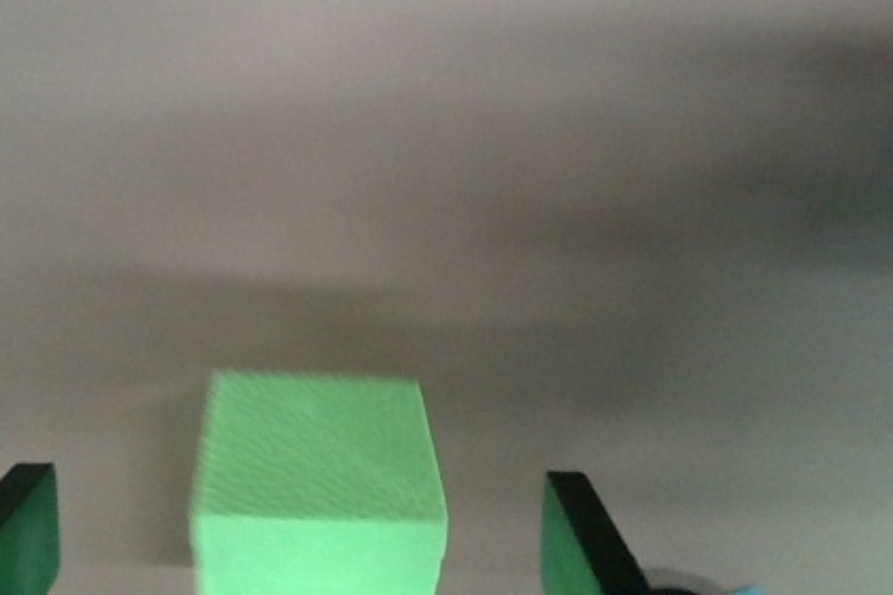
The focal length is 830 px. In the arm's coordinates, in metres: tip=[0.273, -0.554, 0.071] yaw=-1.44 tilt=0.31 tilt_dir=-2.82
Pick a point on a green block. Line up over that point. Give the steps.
Green block: at (317, 557)
Going straight down, the gripper lands at: (301, 474)
Gap right in the image ~ 0.003 m
Gap up in the image ~ -0.015 m
Image right, in the arm's axes = (cos(yaw), sin(yaw)) = (cos(-1.44), sin(-1.44)) = (0.130, -0.991)
Image up, in the arm's axes = (-sin(yaw), cos(yaw)) = (0.991, 0.130)
Move = gap right * image right + gap up * image up = 0.003 * (0.130, -0.991) + (-0.015) * (0.991, 0.130) = (-0.014, -0.005) m
Goal = tip + move = (0.273, -0.554) + (-0.014, -0.005) = (0.259, -0.559) m
Distance to move = sqrt((-0.014)**2 + (-0.005)**2) = 0.015 m
Lined up before moving (within 0.02 m)? 0.015 < 0.02, so yes
